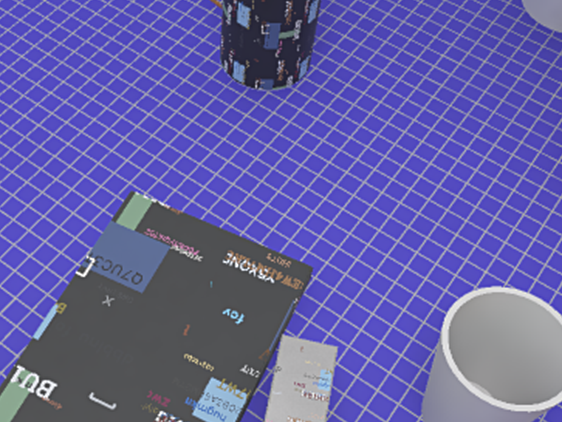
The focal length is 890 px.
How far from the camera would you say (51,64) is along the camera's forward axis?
0.634 meters

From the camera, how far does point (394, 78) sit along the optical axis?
0.656 metres

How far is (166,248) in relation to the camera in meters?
0.539

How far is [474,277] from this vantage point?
565 mm

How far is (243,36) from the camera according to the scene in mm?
595
